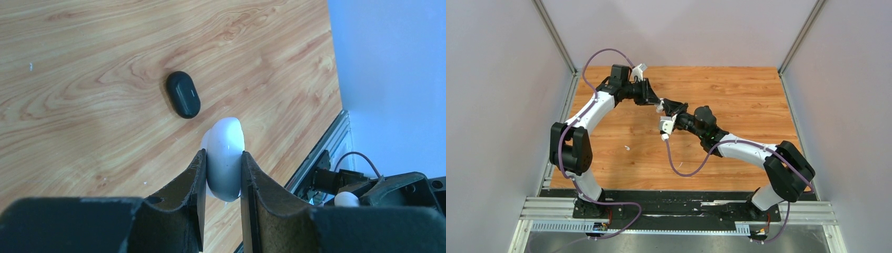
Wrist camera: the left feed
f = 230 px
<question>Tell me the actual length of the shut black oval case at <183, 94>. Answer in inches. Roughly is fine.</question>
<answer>It measures roughly 3 in.</answer>
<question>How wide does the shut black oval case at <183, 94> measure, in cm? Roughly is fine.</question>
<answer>Just about 4 cm.</answer>
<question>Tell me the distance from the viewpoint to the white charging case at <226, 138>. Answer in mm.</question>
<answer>The depth is 135 mm.</answer>
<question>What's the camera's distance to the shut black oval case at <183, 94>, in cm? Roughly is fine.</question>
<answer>31 cm, roughly.</answer>
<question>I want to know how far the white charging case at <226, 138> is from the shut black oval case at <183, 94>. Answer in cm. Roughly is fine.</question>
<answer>Estimated: 19 cm.</answer>
